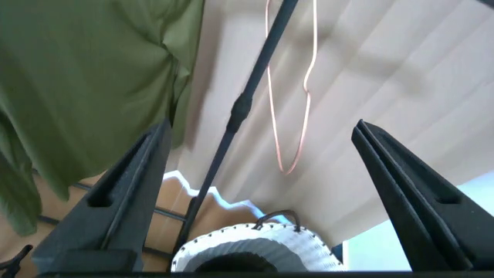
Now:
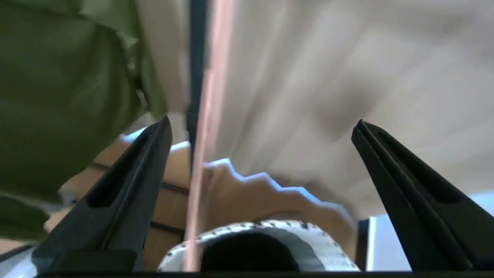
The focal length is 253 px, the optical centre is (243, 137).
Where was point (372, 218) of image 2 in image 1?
[345, 241]
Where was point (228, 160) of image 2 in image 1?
[215, 188]
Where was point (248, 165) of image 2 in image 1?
[234, 192]
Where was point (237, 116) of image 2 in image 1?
[235, 137]
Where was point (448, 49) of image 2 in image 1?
[389, 81]
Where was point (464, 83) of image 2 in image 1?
[402, 107]
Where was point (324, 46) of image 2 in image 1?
[312, 76]
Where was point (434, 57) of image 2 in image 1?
[382, 87]
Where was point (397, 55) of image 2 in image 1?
[359, 84]
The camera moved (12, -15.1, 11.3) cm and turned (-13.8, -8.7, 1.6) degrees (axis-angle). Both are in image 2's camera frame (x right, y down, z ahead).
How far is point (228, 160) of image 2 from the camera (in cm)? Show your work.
Same point in image 1: (215, 188)
Lens distortion: small
Without the rotation = (215, 188) rotated by (13.8, 8.7, -1.6) degrees = (254, 126)
Shift in y = 126 − 160 = -34 px
Pixels from centre = 126 − 137 = -11 px
Depth = (focal length × move down − pixels from centre × move ahead) ÷ shift = (253 × (-15.1) − (-11) × 11.3) ÷ (-34) = (-3820.3 − (-124.3)) ÷ (-34) = -3696 ÷ (-34) = 108.7 cm
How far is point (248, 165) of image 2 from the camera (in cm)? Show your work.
Same point in image 1: (234, 192)
Lens distortion: small
Without the rotation = (234, 192) rotated by (13.8, 8.7, -1.6) degrees = (273, 130)
Shift in y = 130 − 165 = -35 px
Pixels from centre = 130 − 137 = -7 px
Depth = (focal length × move down − pixels from centre × move ahead) ÷ shift = (253 × (-15.1) − (-7) × 11.3) ÷ (-35) = (-3820.3 − (-79.1)) ÷ (-35) = -3741.2 ÷ (-35) = 106.9 cm
